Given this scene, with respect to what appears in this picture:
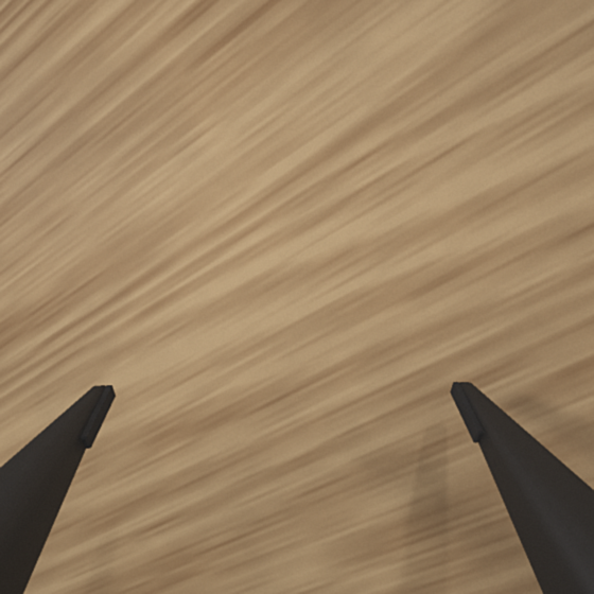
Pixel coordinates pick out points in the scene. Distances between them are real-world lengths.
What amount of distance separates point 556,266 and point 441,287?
3.6cm

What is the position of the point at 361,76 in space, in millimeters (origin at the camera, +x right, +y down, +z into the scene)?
(23, -77, 139)

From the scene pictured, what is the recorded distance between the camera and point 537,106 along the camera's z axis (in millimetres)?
127

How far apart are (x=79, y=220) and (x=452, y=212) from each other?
0.152 m

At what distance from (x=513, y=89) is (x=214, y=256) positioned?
0.389 feet

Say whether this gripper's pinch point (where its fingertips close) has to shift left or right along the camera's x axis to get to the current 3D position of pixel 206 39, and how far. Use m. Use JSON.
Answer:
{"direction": "left", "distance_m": 0.031}

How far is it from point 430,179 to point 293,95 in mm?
58

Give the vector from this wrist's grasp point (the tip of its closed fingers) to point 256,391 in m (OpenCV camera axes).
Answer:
(-0.013, 0.008, 0.030)

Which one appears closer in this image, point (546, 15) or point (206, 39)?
point (546, 15)

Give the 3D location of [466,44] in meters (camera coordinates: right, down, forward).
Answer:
(0.056, -0.083, 0.130)

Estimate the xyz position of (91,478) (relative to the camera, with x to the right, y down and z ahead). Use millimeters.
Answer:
(-95, 84, 183)

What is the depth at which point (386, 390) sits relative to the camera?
147 millimetres

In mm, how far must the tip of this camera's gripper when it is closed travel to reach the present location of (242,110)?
104

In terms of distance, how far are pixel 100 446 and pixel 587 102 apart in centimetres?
22.8

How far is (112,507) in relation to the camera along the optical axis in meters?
0.181

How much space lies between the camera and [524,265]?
132 millimetres

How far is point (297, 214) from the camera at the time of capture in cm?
14.9

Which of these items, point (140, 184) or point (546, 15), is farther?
point (140, 184)

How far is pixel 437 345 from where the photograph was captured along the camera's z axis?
0.462ft

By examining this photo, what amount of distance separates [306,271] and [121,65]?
4.45 inches

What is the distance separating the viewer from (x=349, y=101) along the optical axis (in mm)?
141

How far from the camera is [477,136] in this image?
0.132m

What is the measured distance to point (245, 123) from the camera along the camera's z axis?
15.1cm
